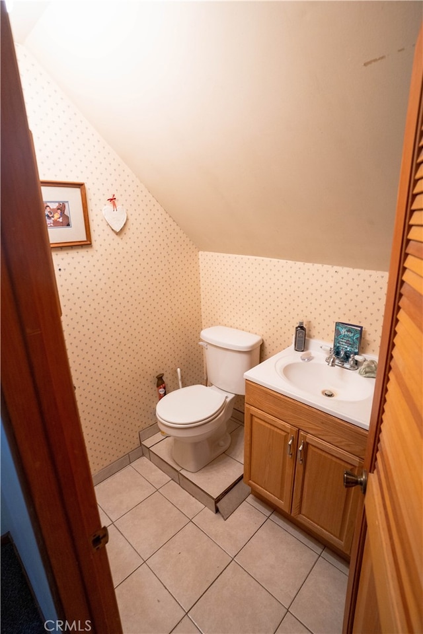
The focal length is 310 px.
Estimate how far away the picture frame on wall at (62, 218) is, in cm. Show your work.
Endpoints: (62, 181), (70, 247)
Actual size ≈ 34.5 cm
Size in pixels = √((70 − 62)² + (247 − 181)²) = 66 px
Depth = focal length × actual size ÷ size in pixels = 310 × 34.5 ÷ 66 = 162.0 cm
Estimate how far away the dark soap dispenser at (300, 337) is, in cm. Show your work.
Endpoints: (301, 321), (299, 352)
Actual size ≈ 18.0 cm
Size in pixels = √((301 − 299)² + (352 − 321)²) = 31 px
Depth = focal length × actual size ÷ size in pixels = 310 × 18.0 ÷ 31 = 180.0 cm
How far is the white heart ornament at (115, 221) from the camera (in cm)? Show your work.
Endpoints: (118, 206), (118, 233)
Actual size ≈ 15.9 cm
Size in pixels = 233 − 206 = 27 px
Depth = focal length × actual size ÷ size in pixels = 310 × 15.9 ÷ 27 = 182.6 cm
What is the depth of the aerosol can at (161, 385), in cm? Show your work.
Endpoints: (159, 374), (162, 398)
Actual size ≈ 17.7 cm
Size in pixels = √((162 − 159)² + (398 − 374)²) = 24 px
Depth = focal length × actual size ÷ size in pixels = 310 × 17.7 ÷ 24 = 228.6 cm
